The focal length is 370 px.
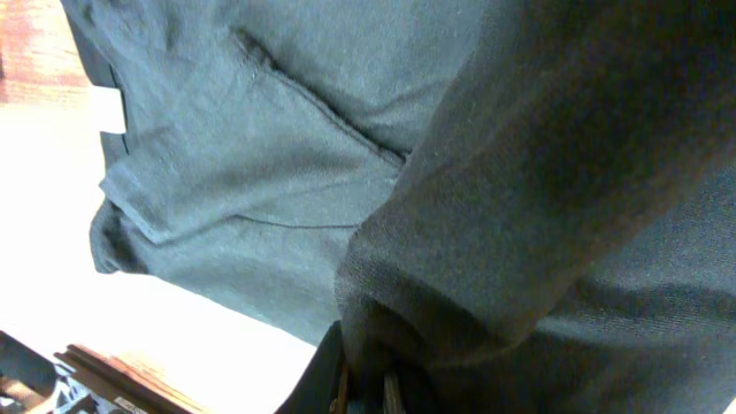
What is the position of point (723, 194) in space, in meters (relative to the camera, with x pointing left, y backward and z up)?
(-0.103, -0.106, 0.003)

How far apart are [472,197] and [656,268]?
70 mm

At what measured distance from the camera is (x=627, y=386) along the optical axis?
0.12 metres

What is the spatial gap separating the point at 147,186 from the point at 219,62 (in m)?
0.10

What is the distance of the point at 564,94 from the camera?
0.331 ft

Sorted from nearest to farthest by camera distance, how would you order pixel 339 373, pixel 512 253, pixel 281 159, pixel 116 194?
1. pixel 339 373
2. pixel 512 253
3. pixel 281 159
4. pixel 116 194

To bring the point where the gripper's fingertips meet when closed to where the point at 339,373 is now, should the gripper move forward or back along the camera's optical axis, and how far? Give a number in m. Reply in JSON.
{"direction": "back", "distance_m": 0.029}

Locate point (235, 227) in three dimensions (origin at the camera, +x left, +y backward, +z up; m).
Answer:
(0.072, -0.208, -0.012)

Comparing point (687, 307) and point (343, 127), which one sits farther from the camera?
point (343, 127)

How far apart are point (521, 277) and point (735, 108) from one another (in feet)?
0.23

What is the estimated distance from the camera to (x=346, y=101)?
0.15 m

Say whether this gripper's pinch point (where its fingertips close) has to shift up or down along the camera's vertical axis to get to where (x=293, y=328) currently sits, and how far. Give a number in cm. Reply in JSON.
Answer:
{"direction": "down", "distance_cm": 3.8}

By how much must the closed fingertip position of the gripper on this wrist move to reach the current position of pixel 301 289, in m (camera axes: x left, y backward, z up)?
(0.035, -0.115, -0.012)

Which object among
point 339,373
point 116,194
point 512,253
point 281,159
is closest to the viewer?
point 339,373

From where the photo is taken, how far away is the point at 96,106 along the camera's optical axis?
243 millimetres

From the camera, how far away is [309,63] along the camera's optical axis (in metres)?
0.16

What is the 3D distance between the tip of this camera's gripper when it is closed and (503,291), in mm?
40

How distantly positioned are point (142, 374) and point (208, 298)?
0.639 ft

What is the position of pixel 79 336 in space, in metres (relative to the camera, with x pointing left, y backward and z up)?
(0.310, -0.402, -0.143)

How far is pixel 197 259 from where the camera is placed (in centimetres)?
23.4

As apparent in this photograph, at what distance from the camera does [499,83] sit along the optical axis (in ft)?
0.38

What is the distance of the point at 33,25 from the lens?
26.0 cm

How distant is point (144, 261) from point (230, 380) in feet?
0.37

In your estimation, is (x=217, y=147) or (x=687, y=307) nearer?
(x=687, y=307)

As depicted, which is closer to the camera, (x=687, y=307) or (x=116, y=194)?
(x=687, y=307)

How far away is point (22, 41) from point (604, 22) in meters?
0.37

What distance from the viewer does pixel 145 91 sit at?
203mm
